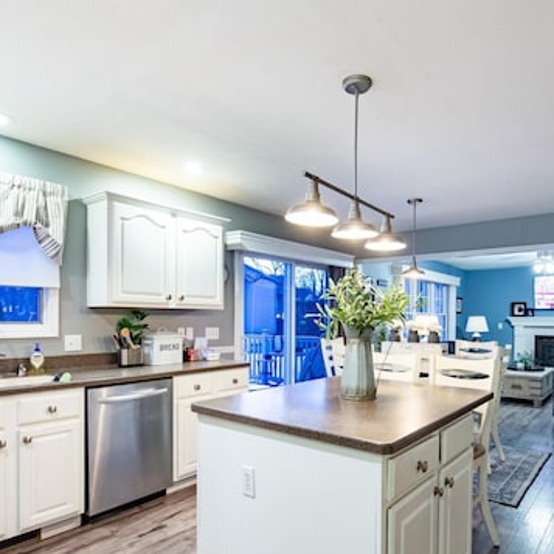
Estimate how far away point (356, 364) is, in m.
2.287
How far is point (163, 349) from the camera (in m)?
3.652
